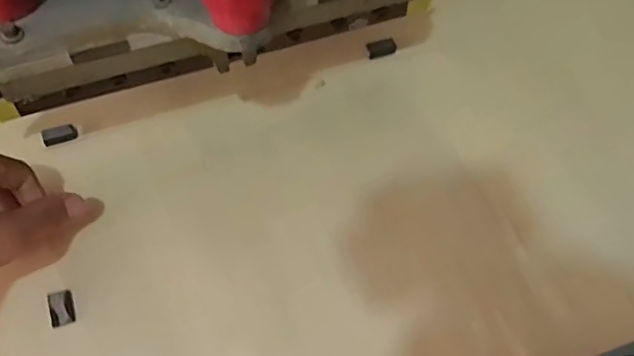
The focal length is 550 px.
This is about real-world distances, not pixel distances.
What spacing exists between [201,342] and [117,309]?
59mm

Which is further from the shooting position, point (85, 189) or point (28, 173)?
point (85, 189)

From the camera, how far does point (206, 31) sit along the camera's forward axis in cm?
29.6

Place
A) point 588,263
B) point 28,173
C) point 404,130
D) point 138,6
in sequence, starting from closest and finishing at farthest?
point 138,6 < point 28,173 < point 588,263 < point 404,130

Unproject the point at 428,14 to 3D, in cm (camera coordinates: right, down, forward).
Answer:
(9.3, -13.8, 48.8)

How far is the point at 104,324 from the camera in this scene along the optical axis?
1.112 feet

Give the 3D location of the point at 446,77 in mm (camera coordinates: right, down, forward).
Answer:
(102, -80, 458)

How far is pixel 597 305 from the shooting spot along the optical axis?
1.205 ft

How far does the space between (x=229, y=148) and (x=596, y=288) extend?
0.875 ft

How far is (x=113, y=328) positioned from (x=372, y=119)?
0.782ft

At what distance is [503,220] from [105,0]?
0.944 ft

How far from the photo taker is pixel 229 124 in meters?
0.42

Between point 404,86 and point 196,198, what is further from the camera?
point 404,86

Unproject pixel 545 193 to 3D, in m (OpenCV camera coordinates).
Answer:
(0.159, 0.011, 0.402)

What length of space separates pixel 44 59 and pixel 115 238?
0.429 feet

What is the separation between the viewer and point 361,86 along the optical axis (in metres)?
0.45

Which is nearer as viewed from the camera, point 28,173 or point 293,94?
point 28,173

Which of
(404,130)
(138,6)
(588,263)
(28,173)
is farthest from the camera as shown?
(404,130)

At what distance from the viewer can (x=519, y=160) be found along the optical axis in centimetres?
41.3

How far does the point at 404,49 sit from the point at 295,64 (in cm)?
9.1

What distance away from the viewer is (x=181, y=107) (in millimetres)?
430

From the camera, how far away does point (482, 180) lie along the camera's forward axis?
0.40 m

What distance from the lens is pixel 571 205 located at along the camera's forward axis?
0.40 m
